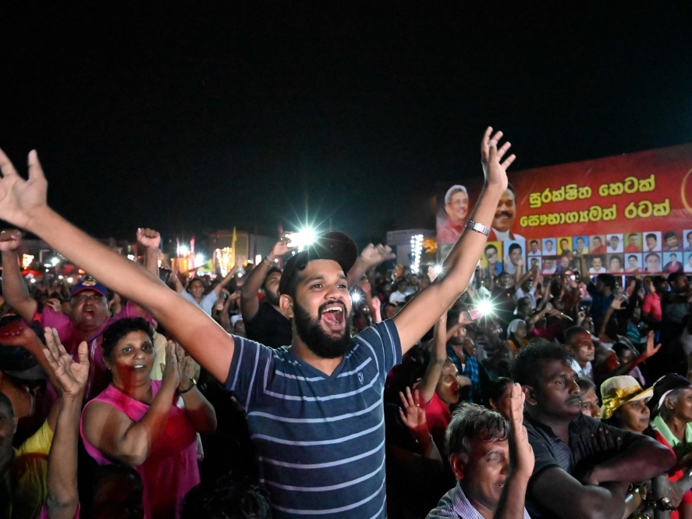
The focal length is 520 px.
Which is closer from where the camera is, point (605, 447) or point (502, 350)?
point (605, 447)

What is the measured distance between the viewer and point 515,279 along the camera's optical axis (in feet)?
37.1

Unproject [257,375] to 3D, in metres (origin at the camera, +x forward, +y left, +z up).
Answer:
(1.90, 0.32, -0.42)

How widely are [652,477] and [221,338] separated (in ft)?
6.73

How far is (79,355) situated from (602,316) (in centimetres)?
779

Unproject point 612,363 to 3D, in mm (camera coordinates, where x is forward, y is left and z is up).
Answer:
(5176, -2700, -1053)

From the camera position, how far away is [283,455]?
1.85m

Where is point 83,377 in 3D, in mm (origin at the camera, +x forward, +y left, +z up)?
(2192, 1096, -492)

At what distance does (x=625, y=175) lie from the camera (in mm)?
16070

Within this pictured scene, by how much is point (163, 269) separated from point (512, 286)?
727 cm

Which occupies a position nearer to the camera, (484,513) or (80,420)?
(484,513)

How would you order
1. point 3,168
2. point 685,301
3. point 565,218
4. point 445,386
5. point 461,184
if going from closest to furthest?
point 3,168, point 445,386, point 685,301, point 565,218, point 461,184

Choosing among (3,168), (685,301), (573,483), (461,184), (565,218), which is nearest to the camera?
(3,168)

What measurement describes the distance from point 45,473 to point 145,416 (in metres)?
0.59

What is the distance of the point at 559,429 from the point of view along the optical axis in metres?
2.54

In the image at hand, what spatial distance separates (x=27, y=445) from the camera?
2660mm

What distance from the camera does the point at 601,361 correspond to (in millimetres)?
5217

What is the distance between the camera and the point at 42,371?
357cm

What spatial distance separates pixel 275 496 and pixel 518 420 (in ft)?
3.00

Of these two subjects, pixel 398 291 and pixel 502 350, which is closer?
pixel 502 350

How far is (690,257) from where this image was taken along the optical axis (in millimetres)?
14278

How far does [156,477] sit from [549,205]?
17638mm

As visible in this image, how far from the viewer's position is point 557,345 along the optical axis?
2.74 meters
